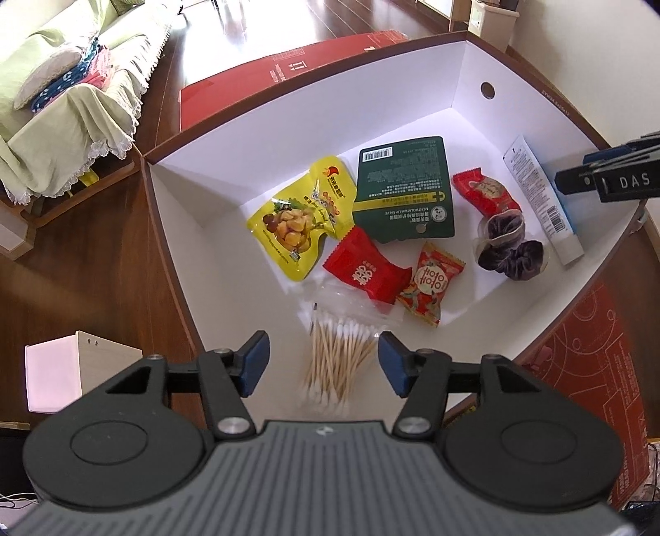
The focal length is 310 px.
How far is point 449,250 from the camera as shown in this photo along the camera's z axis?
0.252 m

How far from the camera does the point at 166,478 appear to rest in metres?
0.040

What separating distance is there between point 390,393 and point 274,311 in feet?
0.372

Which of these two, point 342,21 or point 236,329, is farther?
point 342,21

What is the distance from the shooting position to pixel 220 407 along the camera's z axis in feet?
0.218

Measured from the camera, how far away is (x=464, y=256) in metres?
0.248

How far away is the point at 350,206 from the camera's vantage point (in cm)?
27.4

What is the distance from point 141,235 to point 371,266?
113.4 cm

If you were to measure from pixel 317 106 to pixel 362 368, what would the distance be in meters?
0.214

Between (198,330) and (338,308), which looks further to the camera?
(338,308)

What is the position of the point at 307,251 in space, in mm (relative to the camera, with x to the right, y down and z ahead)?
(-14, -9, 255)

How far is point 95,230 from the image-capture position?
3.644 feet

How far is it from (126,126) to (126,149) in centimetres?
10.5

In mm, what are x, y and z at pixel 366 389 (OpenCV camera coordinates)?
(32, 96, 218)

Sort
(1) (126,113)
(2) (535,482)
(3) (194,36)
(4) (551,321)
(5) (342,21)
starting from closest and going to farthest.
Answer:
(2) (535,482) → (4) (551,321) → (1) (126,113) → (5) (342,21) → (3) (194,36)

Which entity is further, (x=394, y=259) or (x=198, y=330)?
(x=394, y=259)

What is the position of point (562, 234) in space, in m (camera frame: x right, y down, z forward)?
(0.225, -0.027, 0.225)

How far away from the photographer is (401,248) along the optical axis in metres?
0.254

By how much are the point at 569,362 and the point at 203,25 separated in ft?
10.060

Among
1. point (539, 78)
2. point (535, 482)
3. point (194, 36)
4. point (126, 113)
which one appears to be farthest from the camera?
point (194, 36)

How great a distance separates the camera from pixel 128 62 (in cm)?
105.6

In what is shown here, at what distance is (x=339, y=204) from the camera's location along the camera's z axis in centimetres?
27.6

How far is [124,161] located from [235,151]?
4.359ft
